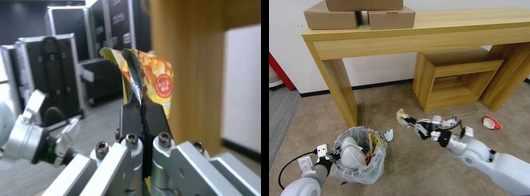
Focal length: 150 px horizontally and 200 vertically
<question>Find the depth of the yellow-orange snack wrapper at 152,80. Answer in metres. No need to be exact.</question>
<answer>about 0.15 m</answer>
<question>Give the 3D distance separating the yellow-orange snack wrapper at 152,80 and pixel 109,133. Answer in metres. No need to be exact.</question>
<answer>about 1.23 m</answer>
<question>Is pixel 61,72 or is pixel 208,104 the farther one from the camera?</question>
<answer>pixel 61,72</answer>
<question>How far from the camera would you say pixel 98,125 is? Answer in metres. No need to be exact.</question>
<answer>about 1.52 m</answer>
